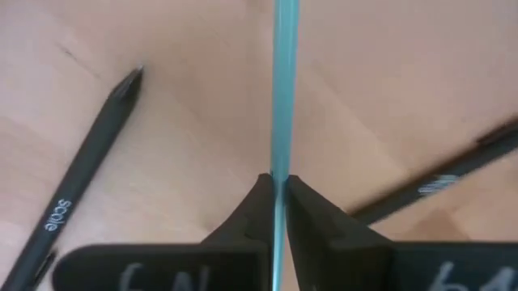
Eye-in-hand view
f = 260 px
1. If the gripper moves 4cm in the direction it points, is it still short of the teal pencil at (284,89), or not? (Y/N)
N.
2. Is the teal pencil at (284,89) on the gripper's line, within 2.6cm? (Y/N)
N.
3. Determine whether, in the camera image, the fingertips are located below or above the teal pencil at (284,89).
Below.
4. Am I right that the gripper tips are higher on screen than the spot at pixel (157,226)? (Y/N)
Y.
